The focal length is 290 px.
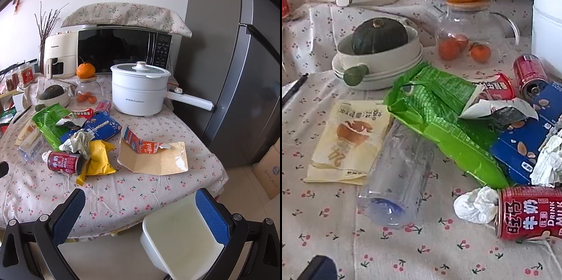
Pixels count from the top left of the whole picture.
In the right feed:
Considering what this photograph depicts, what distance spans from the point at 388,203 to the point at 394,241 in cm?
4.4

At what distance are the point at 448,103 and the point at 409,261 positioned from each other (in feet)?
0.61

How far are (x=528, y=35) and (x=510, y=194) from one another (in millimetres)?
519

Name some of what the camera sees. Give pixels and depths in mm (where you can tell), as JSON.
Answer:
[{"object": "clear plastic bottle", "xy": [397, 177]}, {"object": "green bag", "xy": [446, 116], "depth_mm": 325}, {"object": "blue carton", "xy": [545, 130]}, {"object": "squash", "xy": [380, 38], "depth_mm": 467}, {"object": "paper sleeve", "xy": [347, 149], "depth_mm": 381}, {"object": "red milk can", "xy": [543, 213], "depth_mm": 231}]

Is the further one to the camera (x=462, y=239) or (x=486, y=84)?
(x=486, y=84)

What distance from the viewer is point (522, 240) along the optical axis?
24.4 centimetres

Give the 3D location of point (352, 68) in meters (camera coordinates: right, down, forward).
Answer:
(-0.109, -0.113, 0.434)

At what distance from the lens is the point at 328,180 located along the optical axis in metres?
0.34

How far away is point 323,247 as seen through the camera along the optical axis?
268 mm

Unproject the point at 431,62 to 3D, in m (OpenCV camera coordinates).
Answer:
(0.016, -0.155, 0.565)

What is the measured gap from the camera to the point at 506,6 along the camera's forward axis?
594 millimetres

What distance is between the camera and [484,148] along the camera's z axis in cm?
30.7

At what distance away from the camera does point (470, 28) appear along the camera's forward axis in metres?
0.51

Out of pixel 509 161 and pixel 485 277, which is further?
pixel 509 161

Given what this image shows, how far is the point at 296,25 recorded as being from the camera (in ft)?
2.00

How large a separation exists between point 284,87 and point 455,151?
1.455ft

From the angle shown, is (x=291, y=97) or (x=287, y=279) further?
(x=291, y=97)

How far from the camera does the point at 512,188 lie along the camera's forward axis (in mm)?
255
